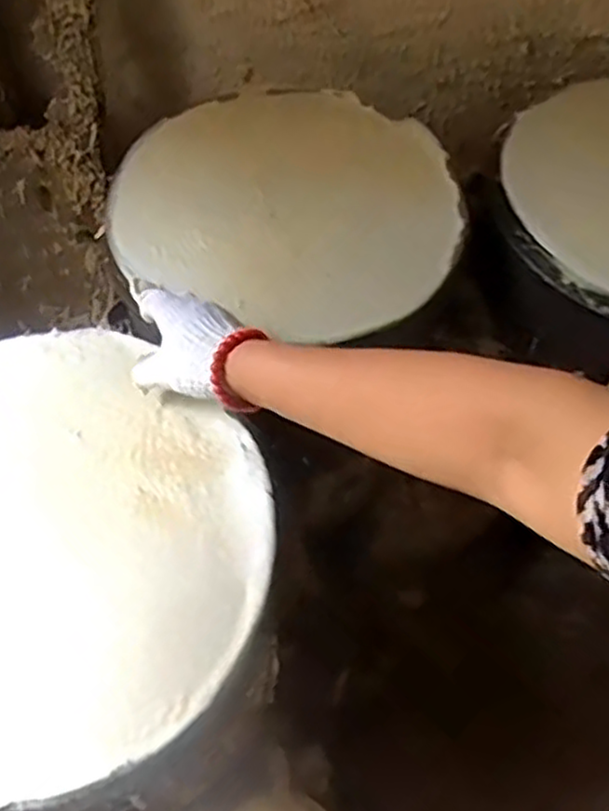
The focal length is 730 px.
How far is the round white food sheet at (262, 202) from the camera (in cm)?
77.5
